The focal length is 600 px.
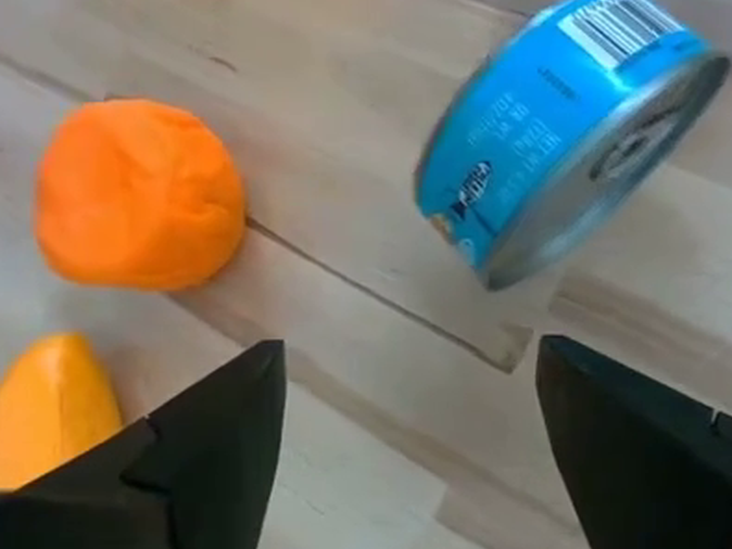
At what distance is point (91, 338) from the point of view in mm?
266

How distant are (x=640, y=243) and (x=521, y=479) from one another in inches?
3.49

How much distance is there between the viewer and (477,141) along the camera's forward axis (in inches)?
5.57

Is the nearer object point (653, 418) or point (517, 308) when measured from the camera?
point (653, 418)

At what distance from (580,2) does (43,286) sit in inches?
9.94

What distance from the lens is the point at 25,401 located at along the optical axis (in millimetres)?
222

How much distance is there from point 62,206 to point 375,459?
0.143 m

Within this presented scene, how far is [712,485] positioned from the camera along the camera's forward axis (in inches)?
2.44

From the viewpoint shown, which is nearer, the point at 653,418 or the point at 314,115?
the point at 653,418

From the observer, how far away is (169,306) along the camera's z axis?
0.255 metres

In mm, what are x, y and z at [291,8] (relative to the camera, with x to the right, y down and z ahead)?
(-31, -113, 253)

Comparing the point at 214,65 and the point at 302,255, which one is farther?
the point at 214,65

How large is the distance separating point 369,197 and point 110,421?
0.136 meters

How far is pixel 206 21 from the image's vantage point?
0.873 ft

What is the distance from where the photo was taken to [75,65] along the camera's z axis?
0.287m

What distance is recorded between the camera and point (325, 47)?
0.808 ft

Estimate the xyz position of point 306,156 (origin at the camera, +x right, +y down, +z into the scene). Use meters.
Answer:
(-0.024, -0.048, 0.243)
